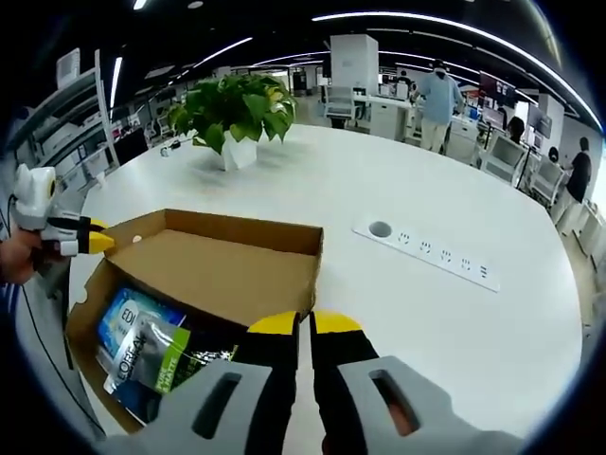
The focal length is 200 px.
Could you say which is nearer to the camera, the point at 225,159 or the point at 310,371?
the point at 310,371

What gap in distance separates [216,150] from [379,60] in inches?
254.16

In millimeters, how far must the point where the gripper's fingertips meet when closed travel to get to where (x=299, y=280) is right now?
85

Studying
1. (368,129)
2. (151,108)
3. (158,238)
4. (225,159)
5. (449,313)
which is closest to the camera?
(449,313)

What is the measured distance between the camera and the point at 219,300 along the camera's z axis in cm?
16.7

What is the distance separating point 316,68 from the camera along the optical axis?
4.495 meters

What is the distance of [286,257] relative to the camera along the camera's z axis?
0.263m

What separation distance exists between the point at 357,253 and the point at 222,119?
427 mm

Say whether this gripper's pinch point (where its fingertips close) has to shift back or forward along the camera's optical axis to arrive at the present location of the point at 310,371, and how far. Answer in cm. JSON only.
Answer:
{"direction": "forward", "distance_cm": 4.2}

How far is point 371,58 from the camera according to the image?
3.546 m

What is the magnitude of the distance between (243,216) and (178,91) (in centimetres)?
674.8

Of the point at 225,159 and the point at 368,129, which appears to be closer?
the point at 225,159

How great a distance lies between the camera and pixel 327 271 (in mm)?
272

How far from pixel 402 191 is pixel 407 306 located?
29.3cm

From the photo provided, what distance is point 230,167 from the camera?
21.55 inches

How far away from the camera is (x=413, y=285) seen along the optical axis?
239 millimetres

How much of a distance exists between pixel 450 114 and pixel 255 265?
8.344 ft

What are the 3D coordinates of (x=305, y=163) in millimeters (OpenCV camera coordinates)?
(4, -173, 553)

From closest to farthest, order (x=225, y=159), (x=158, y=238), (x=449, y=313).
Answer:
(x=449, y=313), (x=158, y=238), (x=225, y=159)

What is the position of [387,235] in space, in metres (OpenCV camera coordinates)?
(0.141, 0.019, 0.317)

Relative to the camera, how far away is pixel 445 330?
0.589ft

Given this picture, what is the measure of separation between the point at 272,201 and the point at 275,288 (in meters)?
0.252

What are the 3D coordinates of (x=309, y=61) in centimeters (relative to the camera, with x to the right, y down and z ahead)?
(15.2, -478.3, 442.6)

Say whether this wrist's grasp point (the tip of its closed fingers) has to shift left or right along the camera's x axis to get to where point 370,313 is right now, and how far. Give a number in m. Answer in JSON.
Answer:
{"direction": "right", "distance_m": 0.070}

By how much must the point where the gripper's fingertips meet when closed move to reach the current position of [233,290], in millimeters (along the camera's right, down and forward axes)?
(-81, 10, 53)

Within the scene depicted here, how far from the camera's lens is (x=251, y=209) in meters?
0.395
